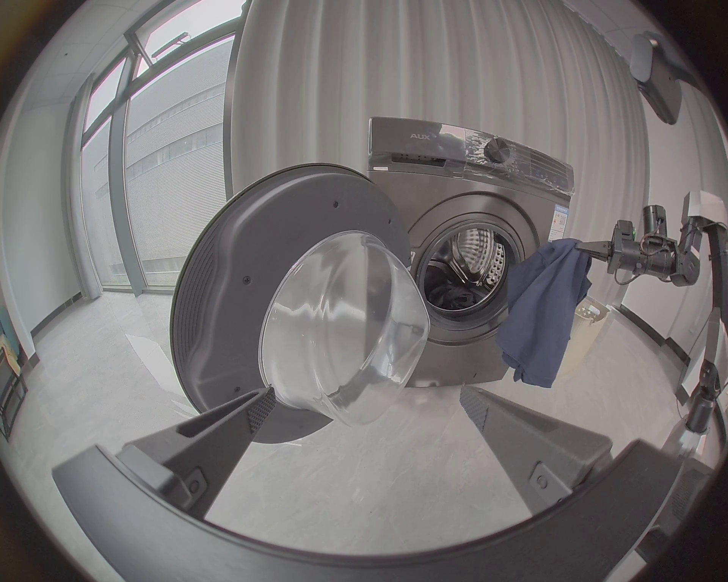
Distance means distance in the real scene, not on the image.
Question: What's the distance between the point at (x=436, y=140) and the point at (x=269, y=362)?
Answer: 50.2 centimetres

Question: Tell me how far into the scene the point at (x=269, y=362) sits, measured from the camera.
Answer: 19.8 centimetres

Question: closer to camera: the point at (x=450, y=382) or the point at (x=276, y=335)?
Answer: The point at (x=276, y=335)

